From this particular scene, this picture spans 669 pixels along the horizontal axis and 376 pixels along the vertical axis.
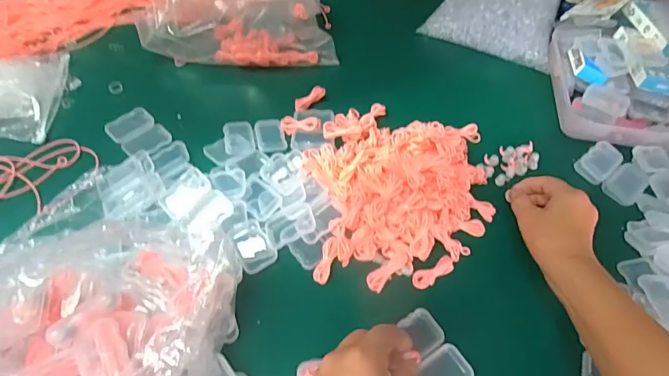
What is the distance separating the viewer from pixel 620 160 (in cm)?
51.6

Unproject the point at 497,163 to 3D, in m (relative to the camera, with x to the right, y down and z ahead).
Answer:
(0.206, -0.031, 0.519)

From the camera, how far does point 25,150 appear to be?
512mm

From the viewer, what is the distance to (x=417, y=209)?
1.431 ft

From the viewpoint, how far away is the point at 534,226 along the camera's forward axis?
0.40 m

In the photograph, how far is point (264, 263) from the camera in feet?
1.38

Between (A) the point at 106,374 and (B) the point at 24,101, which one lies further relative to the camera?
(B) the point at 24,101

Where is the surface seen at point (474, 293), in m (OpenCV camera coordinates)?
(0.189, 0.143, 0.557)

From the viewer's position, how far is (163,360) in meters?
0.28

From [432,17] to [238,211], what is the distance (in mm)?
469

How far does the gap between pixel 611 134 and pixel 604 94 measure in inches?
2.40

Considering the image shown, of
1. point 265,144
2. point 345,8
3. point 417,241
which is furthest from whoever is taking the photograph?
point 345,8

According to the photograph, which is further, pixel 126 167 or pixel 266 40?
pixel 266 40

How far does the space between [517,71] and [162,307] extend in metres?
0.59

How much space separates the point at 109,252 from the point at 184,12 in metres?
0.39

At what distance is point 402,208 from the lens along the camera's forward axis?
1.414 feet

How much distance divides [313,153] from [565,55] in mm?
406

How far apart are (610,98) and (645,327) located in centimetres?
37.6

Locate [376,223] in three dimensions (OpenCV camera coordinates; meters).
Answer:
(0.043, 0.037, 0.427)

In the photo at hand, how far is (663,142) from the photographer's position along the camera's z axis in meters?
0.53

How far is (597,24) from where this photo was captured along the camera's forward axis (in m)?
0.62

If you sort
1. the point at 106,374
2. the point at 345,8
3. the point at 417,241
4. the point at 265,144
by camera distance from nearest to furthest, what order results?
the point at 106,374, the point at 417,241, the point at 265,144, the point at 345,8

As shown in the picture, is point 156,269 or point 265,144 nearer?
point 156,269
